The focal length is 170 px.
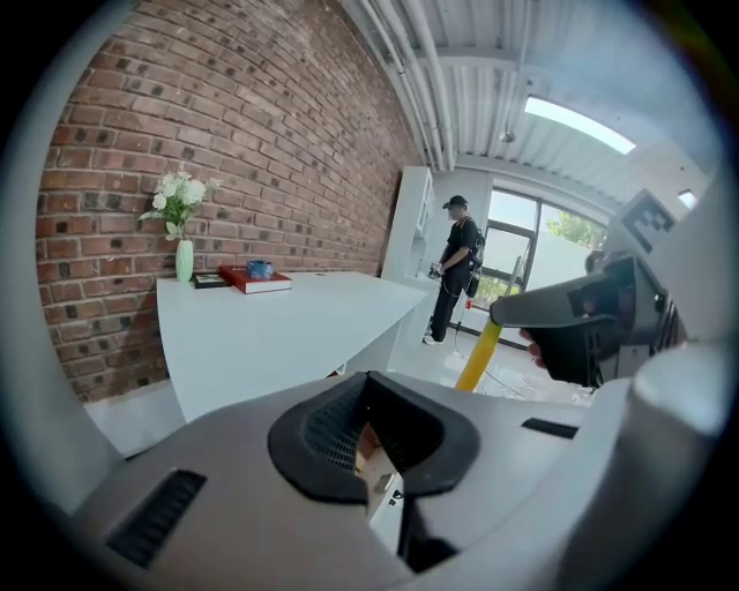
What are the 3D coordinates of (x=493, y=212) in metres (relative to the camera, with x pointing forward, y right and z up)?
(2.385, 2.095, 1.323)

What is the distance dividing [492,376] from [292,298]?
1.98 metres

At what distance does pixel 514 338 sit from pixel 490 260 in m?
1.32

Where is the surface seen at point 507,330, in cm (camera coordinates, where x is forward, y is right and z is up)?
(221.6, 213.5, -59.0)

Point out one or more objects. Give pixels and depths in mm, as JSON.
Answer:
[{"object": "yellow handle", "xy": [480, 356], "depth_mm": 142}]

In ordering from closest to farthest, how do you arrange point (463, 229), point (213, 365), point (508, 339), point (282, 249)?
point (213, 365) → point (282, 249) → point (463, 229) → point (508, 339)

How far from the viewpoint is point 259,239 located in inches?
25.12

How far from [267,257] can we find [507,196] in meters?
3.50

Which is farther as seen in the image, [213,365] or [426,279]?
[426,279]

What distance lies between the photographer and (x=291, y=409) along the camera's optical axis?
0.211 ft

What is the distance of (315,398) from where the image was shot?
0.07 metres

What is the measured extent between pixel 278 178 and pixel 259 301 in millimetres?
557

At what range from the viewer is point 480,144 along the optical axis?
5.899ft

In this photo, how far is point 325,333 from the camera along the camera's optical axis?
0.35 metres

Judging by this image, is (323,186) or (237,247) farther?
(323,186)

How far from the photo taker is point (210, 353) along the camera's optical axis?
0.632 ft

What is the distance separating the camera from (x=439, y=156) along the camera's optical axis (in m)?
1.94

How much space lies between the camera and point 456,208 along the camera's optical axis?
1.73 meters
